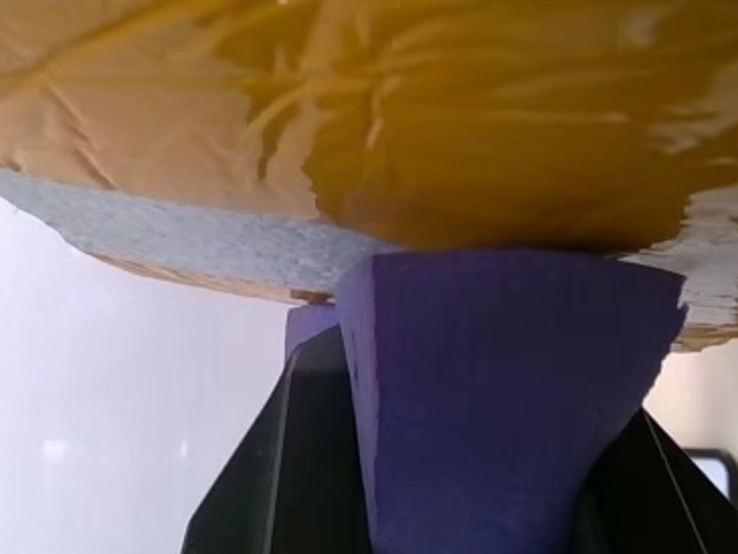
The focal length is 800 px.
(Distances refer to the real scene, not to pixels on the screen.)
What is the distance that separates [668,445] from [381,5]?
0.160 ft

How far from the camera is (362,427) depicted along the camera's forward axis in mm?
64

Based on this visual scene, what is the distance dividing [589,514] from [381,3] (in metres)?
0.04

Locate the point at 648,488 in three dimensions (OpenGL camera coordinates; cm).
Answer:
(2.3, -1.8, -6.7)

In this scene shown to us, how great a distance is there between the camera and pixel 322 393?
2.81 inches

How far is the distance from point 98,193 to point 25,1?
0.075 ft

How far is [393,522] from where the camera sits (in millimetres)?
62

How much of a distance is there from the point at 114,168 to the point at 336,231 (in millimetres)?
19

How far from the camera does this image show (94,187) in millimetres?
68

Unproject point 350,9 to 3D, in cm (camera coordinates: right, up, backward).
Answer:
(-0.1, 1.5, -4.5)

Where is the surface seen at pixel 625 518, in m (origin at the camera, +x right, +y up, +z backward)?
(0.021, -0.020, -0.064)

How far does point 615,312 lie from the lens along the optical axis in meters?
0.06

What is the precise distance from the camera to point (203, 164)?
2.36 inches

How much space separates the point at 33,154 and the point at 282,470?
1.30 inches

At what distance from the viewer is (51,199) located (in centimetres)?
7.4

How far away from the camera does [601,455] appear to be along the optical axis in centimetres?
6.7

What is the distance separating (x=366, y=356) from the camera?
6.1 centimetres
